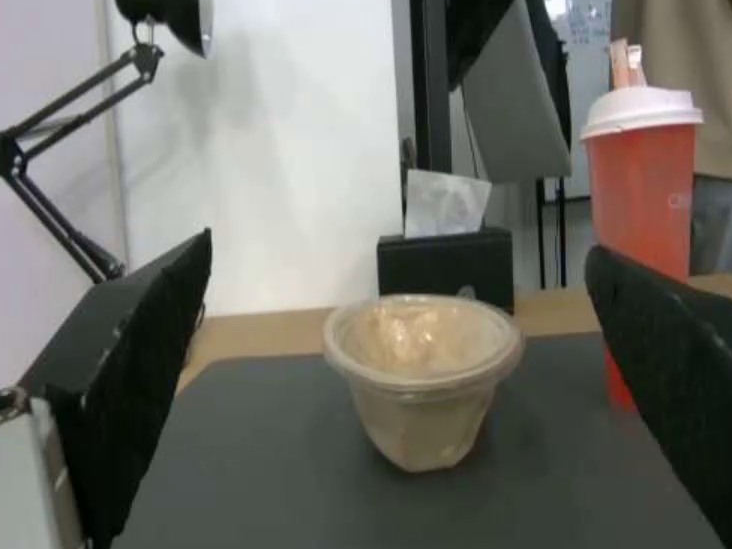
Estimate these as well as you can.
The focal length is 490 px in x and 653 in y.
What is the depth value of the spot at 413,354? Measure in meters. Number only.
0.457

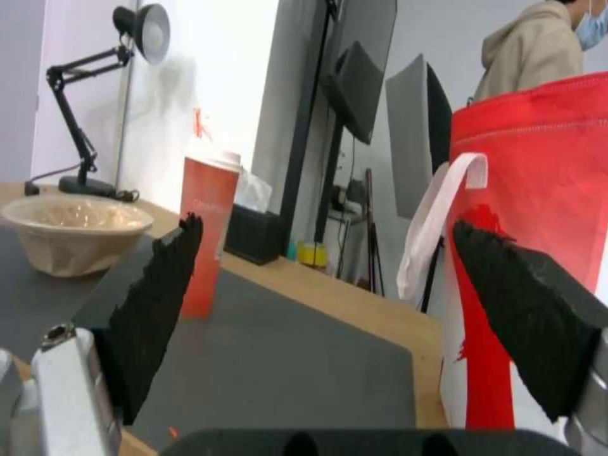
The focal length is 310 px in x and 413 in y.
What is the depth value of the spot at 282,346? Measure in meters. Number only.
0.492

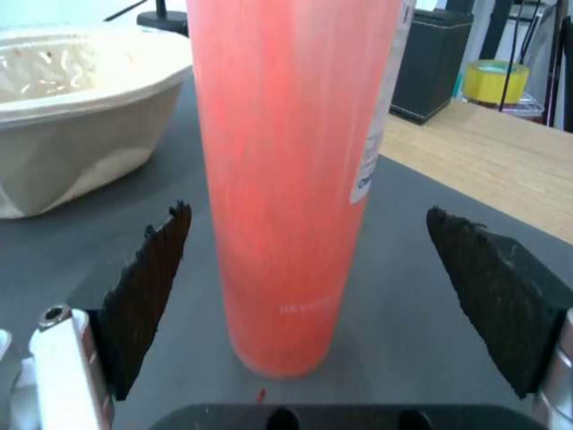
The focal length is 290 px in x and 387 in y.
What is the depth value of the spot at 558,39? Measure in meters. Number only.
1.643

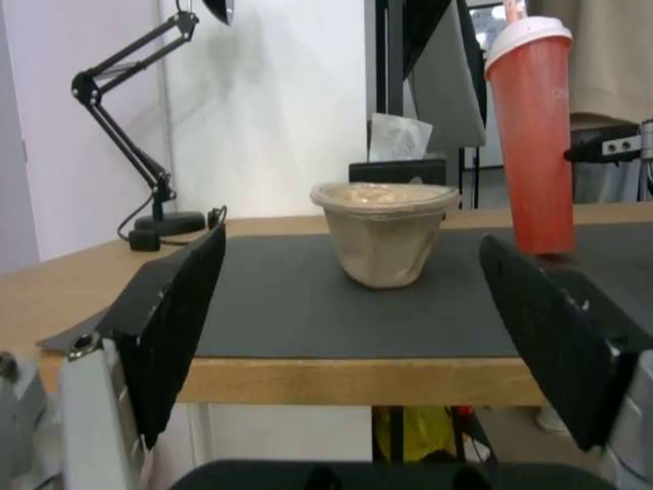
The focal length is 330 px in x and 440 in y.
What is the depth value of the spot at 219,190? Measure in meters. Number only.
0.898

